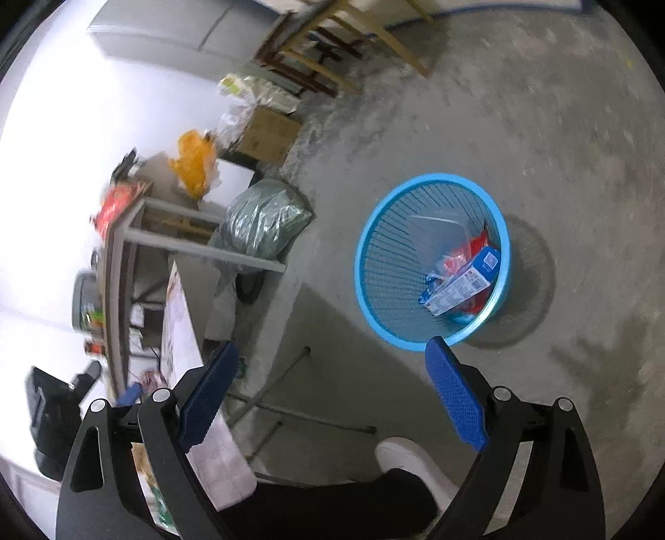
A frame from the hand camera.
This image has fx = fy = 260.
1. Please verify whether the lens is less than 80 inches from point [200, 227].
yes
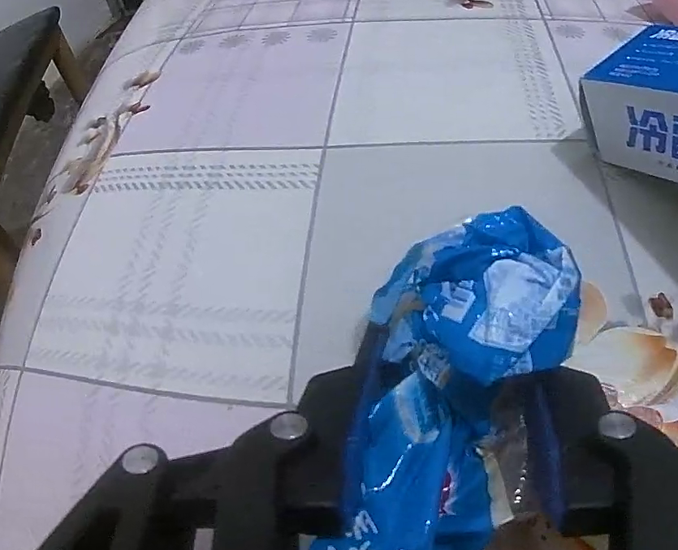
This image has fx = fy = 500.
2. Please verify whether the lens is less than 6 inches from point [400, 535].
yes
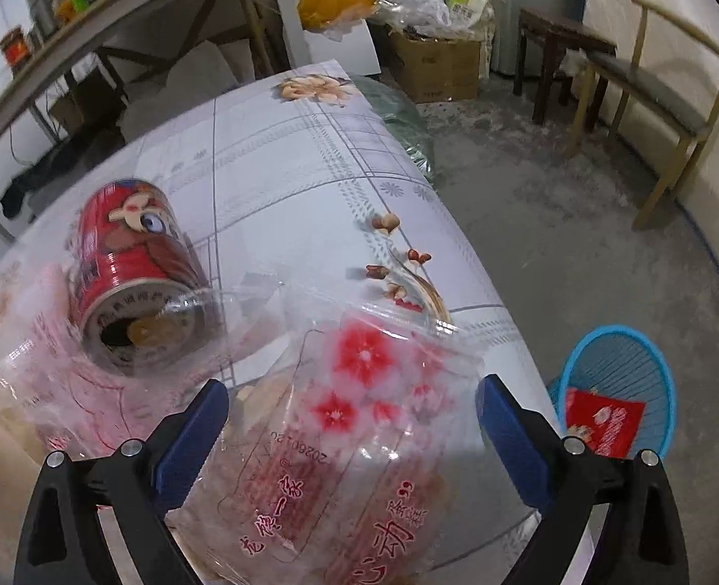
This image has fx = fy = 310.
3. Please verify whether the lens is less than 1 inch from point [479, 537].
no
